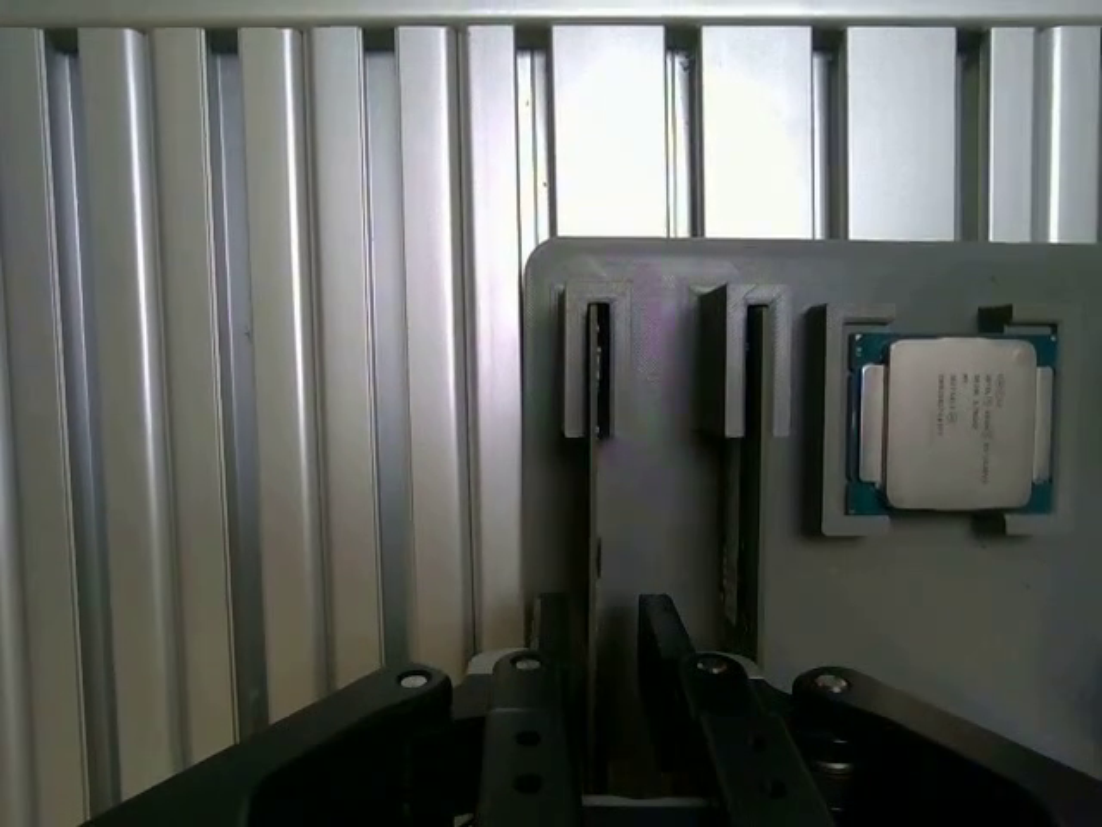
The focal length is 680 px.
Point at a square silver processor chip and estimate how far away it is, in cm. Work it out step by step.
Pixel: (956, 424)
Opposite edges: (959, 336), (959, 510)
Apparent size = 510 - 336 = 174 px
Real size ~ 4.3 cm
Depth = focal length * real size / apparent size = 680 * 4.3 / 174 = 16.8 cm
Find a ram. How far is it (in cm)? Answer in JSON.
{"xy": [594, 431], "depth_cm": 15.1}
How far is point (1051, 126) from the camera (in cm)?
18.6
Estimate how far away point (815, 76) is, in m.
0.185
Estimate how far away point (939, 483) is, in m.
0.165
